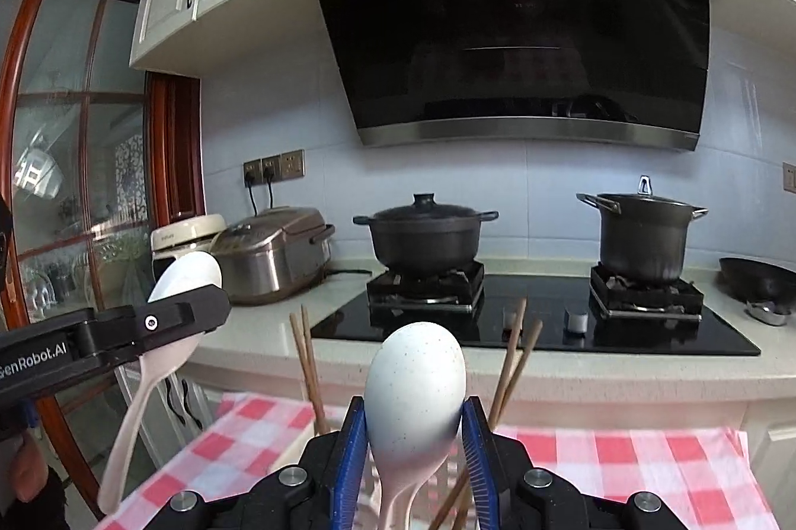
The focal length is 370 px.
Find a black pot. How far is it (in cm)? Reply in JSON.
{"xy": [424, 238], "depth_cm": 66.7}
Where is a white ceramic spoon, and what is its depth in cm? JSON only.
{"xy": [197, 268], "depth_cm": 14.5}
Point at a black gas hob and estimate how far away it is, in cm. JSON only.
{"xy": [552, 295], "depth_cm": 74.7}
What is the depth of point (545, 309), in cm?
66.3
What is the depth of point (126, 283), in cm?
116.5
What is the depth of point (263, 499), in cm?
6.8
